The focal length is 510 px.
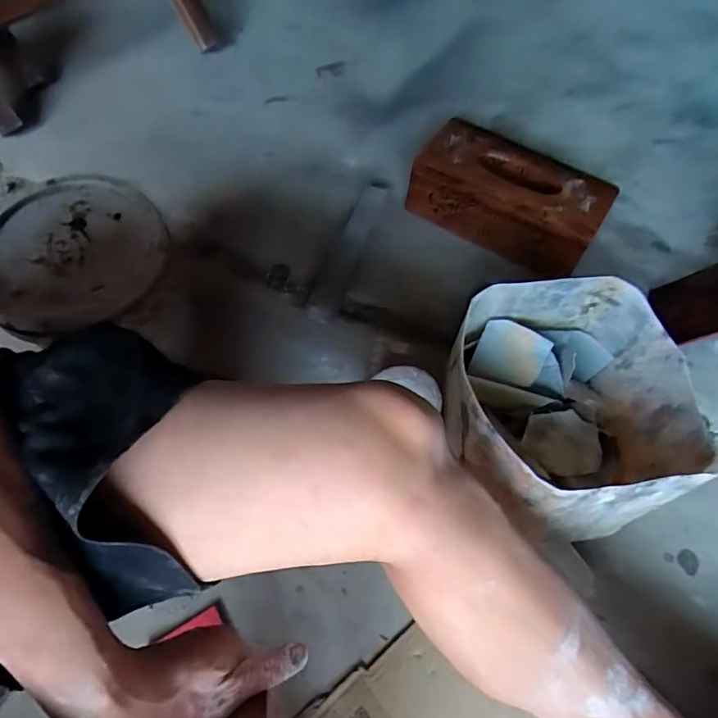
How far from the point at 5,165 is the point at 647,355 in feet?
3.164

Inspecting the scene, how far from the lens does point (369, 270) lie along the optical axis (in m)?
0.712

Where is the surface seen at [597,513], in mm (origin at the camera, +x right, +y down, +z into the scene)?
(202, 131, 436)

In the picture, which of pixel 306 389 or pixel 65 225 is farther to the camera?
pixel 65 225

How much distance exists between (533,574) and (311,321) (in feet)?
1.424

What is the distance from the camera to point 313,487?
1.001 ft

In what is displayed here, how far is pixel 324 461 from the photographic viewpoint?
11.95 inches

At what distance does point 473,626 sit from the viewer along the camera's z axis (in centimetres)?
35.2

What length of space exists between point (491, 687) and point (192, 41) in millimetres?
1122

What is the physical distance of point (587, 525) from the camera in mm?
466

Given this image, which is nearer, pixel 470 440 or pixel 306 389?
pixel 306 389

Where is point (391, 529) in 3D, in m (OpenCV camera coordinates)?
(0.020, 0.105, 0.316)

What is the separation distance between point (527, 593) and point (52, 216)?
57.8 cm

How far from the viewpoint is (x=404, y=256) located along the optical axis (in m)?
0.728

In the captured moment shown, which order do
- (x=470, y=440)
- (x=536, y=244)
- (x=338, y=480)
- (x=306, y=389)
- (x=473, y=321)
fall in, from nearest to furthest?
(x=338, y=480) → (x=306, y=389) → (x=470, y=440) → (x=473, y=321) → (x=536, y=244)

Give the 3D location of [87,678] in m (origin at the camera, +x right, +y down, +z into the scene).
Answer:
(-0.148, 0.174, 0.279)

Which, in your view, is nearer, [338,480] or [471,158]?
[338,480]

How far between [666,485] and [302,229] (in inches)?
22.79

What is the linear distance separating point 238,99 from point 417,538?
0.875 meters

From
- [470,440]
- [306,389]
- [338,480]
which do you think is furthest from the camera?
[470,440]

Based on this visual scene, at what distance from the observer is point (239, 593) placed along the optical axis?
0.523 metres

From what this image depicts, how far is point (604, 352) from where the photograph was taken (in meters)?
0.556

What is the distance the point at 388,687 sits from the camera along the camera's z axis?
0.485 metres
